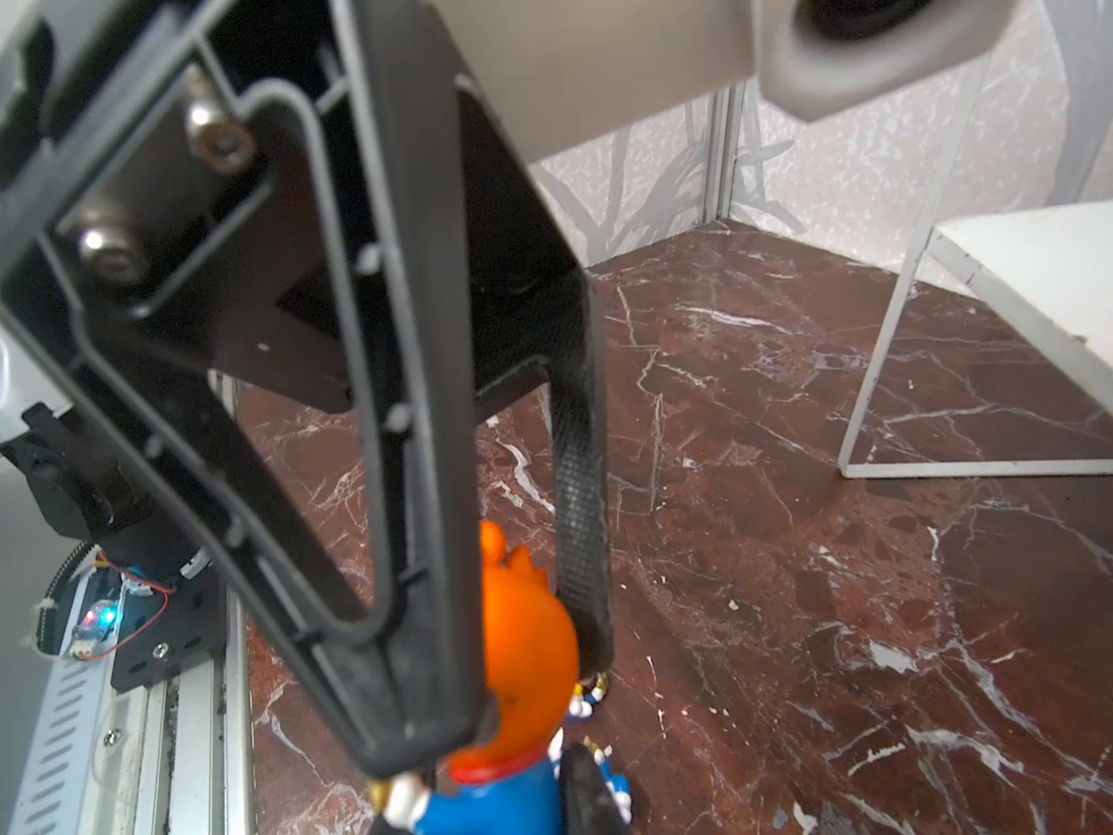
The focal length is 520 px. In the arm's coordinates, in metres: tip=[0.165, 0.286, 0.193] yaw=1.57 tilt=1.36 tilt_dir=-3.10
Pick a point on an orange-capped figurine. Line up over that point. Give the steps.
Orange-capped figurine: pixel (491, 829)
Where the gripper would land: (484, 766)
Gap right in the picture ≈ 0.004 m
Gap up in the picture ≈ -0.016 m
Picture right, in the arm's axes = (cos(yaw), sin(yaw)) = (cos(1.57), sin(1.57)) = (0.001, 1.000)
Picture up, in the arm's axes = (-sin(yaw), cos(yaw)) = (-1.000, 0.001)
Move = gap right * picture right + gap up * picture up = 0.004 * (0.001, 1.000) + (-0.016) * (-1.000, 0.001) = (0.016, 0.004) m
Goal = tip + move = (0.165, 0.286) + (0.016, 0.004) = (0.181, 0.290) m
Distance to move = sqrt(0.016^2 + 0.004^2) = 0.016 m
Lined up before the move (within 0.02 m)? 0.016 < 0.02, so yes
